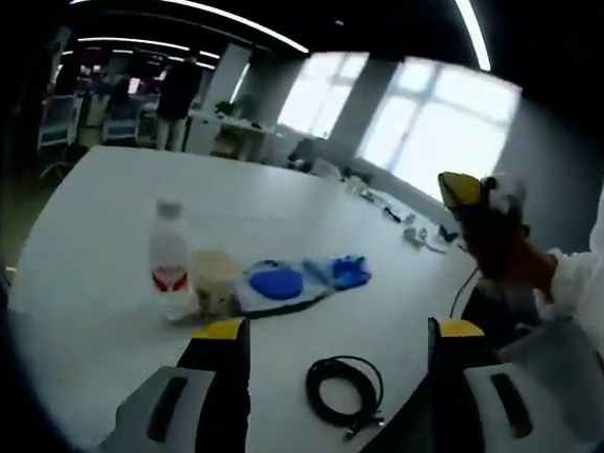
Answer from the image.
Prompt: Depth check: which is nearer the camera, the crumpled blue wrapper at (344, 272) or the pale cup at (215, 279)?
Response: The pale cup

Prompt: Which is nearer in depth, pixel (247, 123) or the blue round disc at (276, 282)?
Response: The blue round disc at (276, 282)

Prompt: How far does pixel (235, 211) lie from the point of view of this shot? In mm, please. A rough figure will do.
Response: 633 millimetres

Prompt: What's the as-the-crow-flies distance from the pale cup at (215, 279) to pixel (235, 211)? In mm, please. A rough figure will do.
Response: 388 millimetres

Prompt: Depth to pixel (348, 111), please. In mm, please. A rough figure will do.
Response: 3013 millimetres

